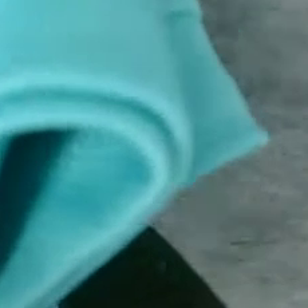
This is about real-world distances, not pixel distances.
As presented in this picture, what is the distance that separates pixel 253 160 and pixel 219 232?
0.102ft

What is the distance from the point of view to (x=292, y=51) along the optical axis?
17.6cm

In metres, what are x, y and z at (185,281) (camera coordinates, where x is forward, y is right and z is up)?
(0.099, 0.004, -0.020)

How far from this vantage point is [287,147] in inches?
7.70

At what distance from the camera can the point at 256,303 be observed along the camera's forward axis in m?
0.235

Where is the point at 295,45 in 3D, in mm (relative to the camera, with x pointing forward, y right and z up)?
(175, 38, 30)

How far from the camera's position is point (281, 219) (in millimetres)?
212

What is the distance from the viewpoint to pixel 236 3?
6.54 inches

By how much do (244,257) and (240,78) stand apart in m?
0.070

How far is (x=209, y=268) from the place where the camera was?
0.224m

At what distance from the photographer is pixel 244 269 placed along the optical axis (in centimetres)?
22.5

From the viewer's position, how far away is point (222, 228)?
0.700ft

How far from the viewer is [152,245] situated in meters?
0.106

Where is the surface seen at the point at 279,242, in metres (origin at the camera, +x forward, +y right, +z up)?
(0.218, 0.040, -0.029)
